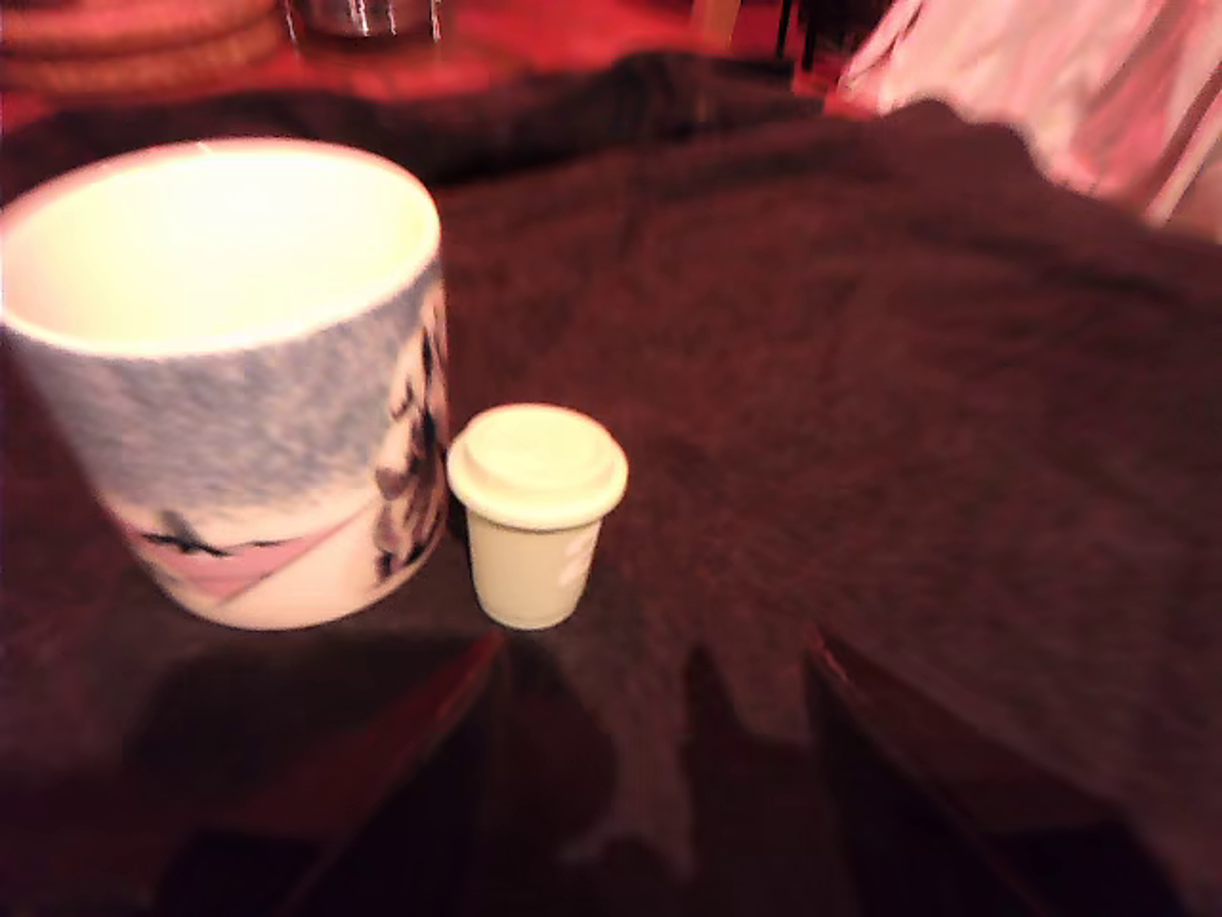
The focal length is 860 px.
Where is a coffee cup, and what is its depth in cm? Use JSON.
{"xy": [230, 381], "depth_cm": 14.3}
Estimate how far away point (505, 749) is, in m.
0.169
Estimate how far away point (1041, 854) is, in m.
0.065
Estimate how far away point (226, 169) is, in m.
0.193
